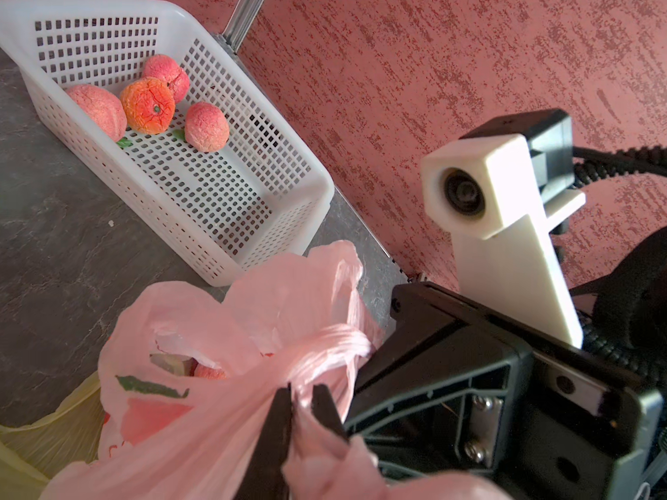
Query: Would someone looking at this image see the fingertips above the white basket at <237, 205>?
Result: No.
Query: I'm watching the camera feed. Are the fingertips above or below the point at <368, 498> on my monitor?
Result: The fingertips appear above the point at <368, 498> in the image.
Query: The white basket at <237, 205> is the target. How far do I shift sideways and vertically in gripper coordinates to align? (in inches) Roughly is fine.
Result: You'd move 4 inches left and 3 inches down.
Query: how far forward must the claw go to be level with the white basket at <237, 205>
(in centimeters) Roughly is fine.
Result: Estimated 37 centimeters.
